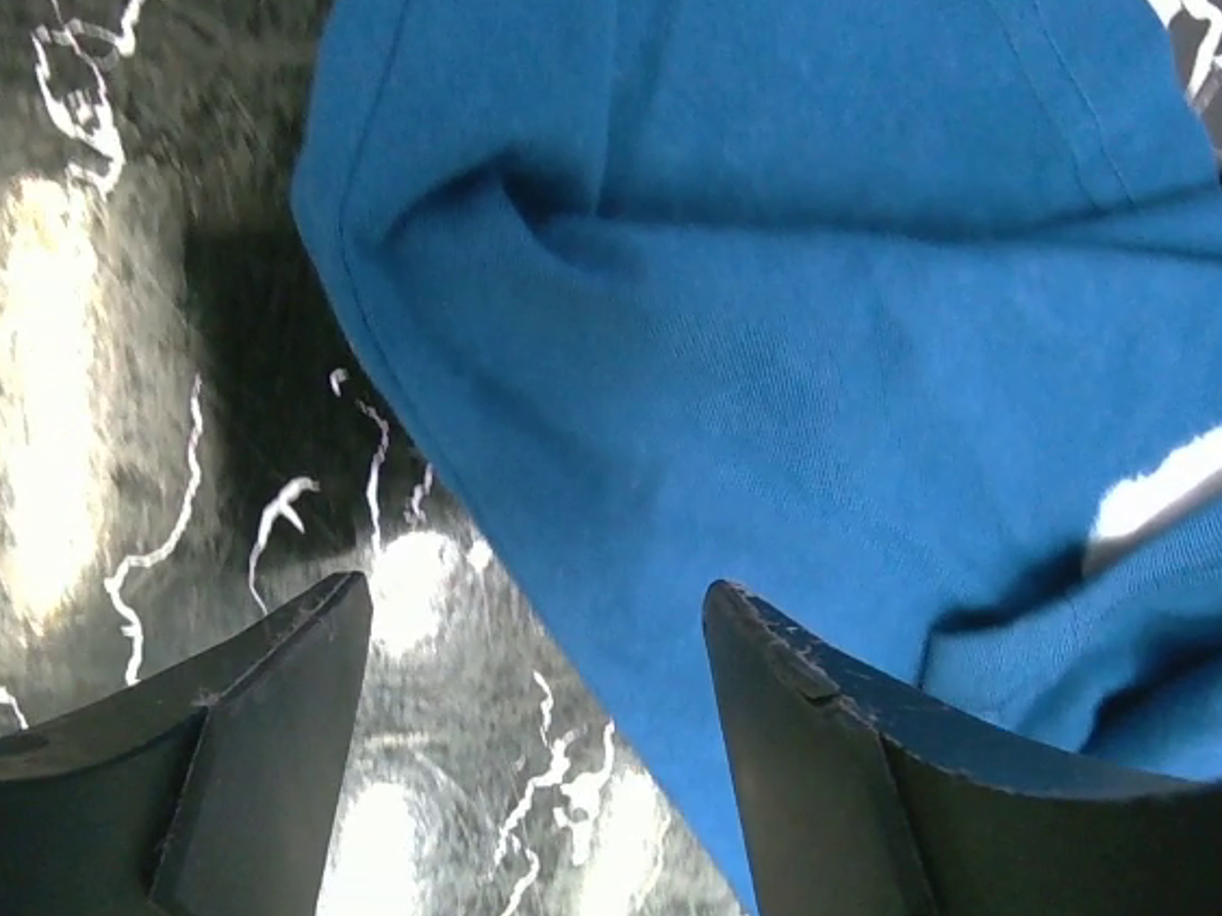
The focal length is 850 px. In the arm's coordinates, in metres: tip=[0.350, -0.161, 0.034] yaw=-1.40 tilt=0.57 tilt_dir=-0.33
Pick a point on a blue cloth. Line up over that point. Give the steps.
Blue cloth: pixel (797, 283)
Going straight down, the gripper lands at: (510, 561)
Error right in the picture: about 0.056 m
Error up in the picture: about 0.051 m
Picture right, in the arm's axes = (cos(yaw), sin(yaw)) = (cos(-1.40), sin(-1.40)) = (0.170, -0.985)
Picture up, in the arm's axes = (-sin(yaw), cos(yaw)) = (0.985, 0.170)
Move = error right * picture right + error up * picture up = 0.056 * (0.170, -0.985) + 0.051 * (0.985, 0.170) = (0.060, -0.046) m
Target = tip + move = (0.350, -0.161) + (0.060, -0.046) = (0.410, -0.207) m
Distance to move = sqrt(0.060^2 + (-0.046)^2) = 0.076 m
Lined up already (within 0.02 m)? 0.076 >= 0.02, so no
